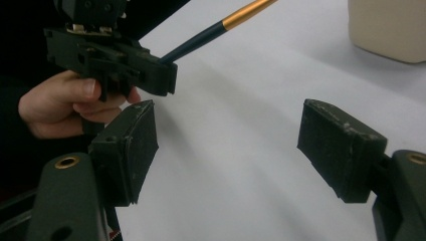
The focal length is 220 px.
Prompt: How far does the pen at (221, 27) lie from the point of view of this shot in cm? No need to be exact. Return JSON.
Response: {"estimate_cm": 13}

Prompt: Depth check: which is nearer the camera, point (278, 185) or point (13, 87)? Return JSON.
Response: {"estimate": "point (278, 185)"}

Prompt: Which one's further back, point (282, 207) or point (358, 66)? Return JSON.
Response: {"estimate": "point (358, 66)"}

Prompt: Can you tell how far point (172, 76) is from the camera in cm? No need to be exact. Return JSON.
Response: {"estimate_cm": 17}

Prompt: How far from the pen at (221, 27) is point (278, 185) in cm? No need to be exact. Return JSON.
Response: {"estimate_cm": 13}

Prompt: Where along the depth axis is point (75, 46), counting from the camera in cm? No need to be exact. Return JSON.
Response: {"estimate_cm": 18}

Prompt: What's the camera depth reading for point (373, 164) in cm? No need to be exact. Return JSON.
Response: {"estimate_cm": 7}

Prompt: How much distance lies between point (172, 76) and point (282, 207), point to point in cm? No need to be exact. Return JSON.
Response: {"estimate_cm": 13}

